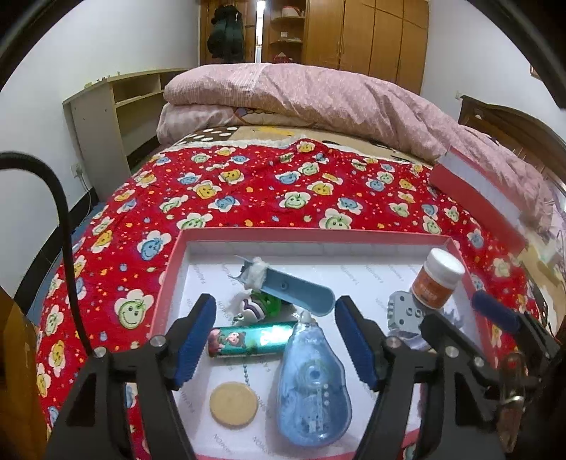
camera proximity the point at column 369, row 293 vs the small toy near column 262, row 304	small toy near column 262, row 304
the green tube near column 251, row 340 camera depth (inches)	5
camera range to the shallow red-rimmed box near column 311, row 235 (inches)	7
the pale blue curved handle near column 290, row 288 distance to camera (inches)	5
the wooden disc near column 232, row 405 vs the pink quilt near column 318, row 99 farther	pink quilt
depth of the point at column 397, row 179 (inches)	14
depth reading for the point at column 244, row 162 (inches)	14
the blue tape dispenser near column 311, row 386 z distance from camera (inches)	4
